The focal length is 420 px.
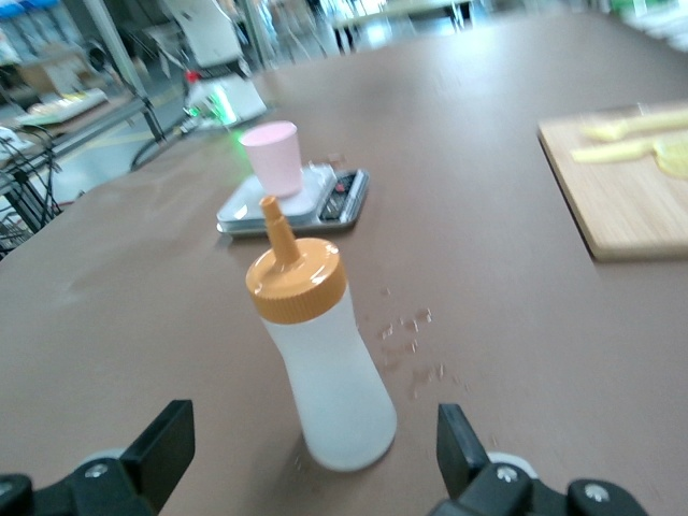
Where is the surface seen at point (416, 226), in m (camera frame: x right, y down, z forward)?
(0.088, -0.042, 0.523)

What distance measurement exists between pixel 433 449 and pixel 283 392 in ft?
0.45

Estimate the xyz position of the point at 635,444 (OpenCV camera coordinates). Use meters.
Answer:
(0.187, 0.119, 0.266)

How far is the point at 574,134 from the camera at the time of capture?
595mm

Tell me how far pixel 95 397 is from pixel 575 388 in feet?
1.40

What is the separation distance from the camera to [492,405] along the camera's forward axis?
30.9cm

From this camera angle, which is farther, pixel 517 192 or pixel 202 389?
pixel 517 192

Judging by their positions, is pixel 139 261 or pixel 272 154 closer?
pixel 272 154

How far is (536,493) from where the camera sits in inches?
3.93

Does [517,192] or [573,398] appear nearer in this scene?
[573,398]

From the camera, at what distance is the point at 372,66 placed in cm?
128.8

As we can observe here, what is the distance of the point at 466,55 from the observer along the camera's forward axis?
115.5 centimetres

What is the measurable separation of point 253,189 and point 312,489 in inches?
17.46

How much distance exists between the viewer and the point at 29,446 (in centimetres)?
36.8

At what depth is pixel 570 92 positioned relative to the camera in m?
0.78

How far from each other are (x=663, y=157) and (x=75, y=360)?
0.71 meters

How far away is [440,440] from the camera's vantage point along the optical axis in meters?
0.14

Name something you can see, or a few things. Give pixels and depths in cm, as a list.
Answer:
- bottle (321, 364): 23.5 cm
- pink cup (272, 157): 53.6 cm
